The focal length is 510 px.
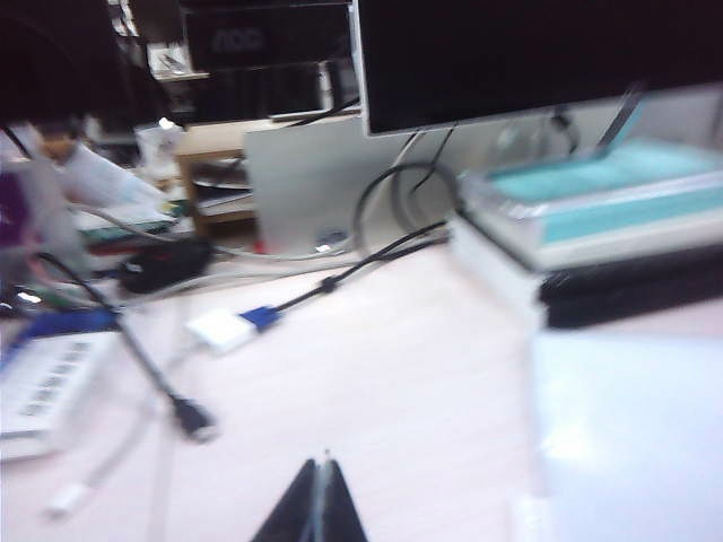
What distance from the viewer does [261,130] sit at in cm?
58.9

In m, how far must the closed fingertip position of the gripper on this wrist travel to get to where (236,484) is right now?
0.27

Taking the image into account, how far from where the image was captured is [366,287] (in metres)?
0.57

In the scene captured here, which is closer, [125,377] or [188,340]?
[125,377]

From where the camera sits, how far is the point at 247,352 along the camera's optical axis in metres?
0.47

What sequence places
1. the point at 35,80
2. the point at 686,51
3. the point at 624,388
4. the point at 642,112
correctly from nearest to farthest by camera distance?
the point at 624,388 < the point at 686,51 < the point at 35,80 < the point at 642,112

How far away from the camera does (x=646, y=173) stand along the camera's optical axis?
0.55m

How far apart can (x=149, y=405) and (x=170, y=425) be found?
3.6 cm

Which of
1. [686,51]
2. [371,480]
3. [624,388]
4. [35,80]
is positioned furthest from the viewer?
[35,80]

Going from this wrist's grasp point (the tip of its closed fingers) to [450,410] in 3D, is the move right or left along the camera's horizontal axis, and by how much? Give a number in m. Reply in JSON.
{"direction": "right", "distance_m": 0.068}

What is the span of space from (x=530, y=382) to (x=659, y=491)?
11.8cm

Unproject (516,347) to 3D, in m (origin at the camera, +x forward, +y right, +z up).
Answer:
(0.447, 0.127, -0.065)

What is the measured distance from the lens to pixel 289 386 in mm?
424

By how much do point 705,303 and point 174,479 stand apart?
1.580 ft

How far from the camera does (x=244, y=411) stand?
400 millimetres

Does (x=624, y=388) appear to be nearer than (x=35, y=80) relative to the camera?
Yes

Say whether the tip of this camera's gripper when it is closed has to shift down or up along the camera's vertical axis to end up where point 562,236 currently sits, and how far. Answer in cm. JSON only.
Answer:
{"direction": "up", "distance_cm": 7.1}

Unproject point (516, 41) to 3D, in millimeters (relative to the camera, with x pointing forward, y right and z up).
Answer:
(442, 125, 199)

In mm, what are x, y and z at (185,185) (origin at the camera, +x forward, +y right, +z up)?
(655, -236, 110)

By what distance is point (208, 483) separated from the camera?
1.114 feet

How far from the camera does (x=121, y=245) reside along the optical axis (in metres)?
0.62

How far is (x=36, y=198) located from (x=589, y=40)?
22.64 inches

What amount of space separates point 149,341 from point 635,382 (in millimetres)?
433

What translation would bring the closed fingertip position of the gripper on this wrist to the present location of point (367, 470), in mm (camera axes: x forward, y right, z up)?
(243, 7, -92)

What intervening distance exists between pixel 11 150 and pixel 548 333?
0.61 meters

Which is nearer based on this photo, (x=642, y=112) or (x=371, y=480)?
(x=371, y=480)

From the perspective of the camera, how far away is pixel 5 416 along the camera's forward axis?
0.39m
